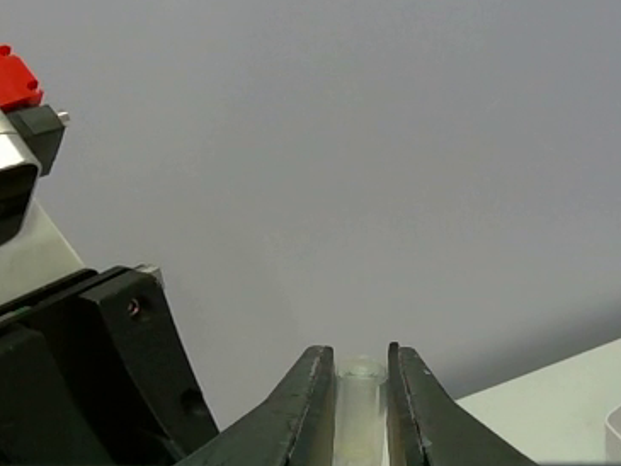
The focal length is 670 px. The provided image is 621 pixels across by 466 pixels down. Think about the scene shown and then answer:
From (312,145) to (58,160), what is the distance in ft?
0.68

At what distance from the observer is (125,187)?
571mm

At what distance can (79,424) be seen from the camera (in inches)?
7.10

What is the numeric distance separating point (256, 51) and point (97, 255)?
219 mm

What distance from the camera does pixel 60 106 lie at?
0.53m

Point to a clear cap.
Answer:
(358, 441)

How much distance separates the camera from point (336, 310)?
0.68 meters

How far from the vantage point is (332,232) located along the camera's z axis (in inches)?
25.29

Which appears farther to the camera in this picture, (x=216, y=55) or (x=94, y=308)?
(x=216, y=55)

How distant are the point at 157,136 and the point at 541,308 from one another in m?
0.47

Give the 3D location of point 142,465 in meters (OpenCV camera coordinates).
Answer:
(-0.048, 0.067, 0.193)

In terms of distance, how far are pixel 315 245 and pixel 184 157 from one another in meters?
0.15

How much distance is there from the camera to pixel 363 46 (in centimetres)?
57.6

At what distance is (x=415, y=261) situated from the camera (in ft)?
2.24

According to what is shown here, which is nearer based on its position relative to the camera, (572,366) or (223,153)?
(223,153)

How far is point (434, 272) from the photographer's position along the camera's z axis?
0.69m

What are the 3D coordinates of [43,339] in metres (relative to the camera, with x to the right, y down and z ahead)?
(-0.069, 0.028, 0.178)

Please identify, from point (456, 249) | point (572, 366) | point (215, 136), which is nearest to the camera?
point (215, 136)
